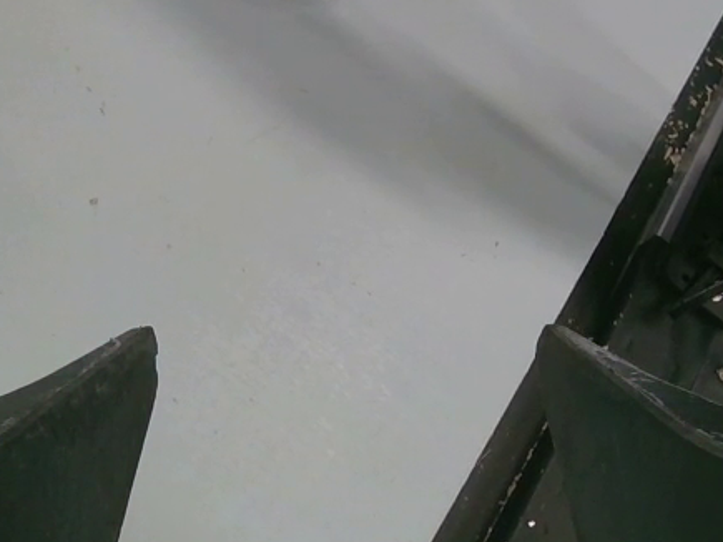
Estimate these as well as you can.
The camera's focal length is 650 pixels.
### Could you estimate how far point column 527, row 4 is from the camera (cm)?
49.2

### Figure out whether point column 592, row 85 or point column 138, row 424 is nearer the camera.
point column 138, row 424

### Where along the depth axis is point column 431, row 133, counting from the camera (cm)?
42.3

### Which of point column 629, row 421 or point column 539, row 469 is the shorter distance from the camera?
point column 629, row 421

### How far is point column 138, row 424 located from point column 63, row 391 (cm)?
3.6

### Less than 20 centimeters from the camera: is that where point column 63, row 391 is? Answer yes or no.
yes

